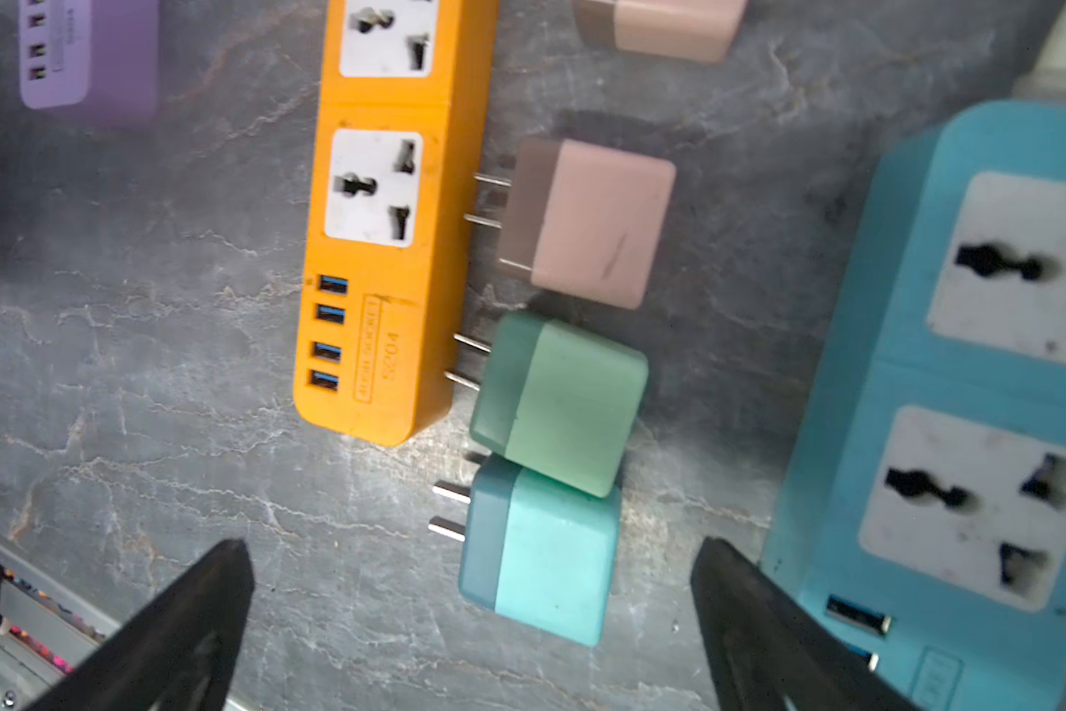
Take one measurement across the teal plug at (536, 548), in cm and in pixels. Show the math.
Physical size ≈ 6.3 cm
Edges: (432, 521), (612, 568)
Size in pixels = √((612 − 432)² + (568 − 521)²) = 186 px
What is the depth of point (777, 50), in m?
0.141
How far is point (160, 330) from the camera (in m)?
0.237
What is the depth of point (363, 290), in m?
0.159
